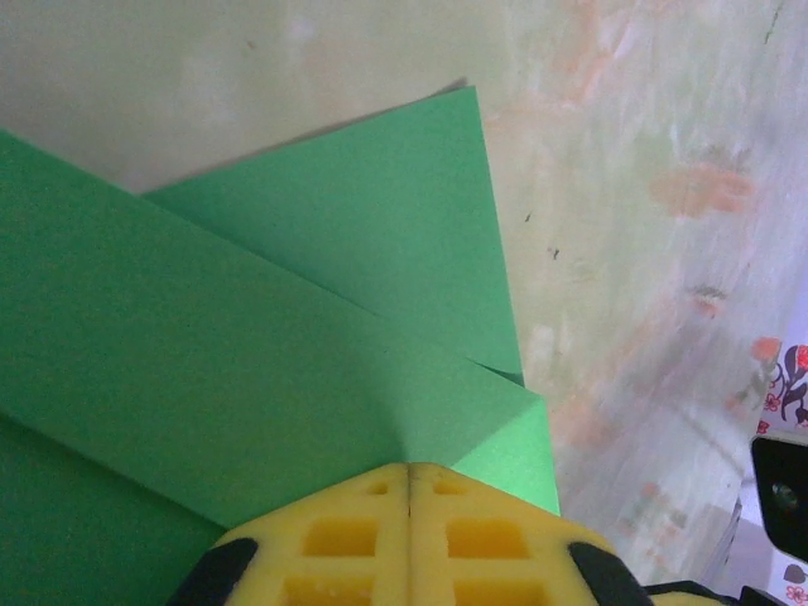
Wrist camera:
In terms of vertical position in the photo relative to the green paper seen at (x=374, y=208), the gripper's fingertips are further down.
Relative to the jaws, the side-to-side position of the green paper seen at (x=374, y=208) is 0.5 cm to the left.
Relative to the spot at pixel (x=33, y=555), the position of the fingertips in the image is higher.
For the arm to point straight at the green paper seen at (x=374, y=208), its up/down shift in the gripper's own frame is 4.9 cm up.
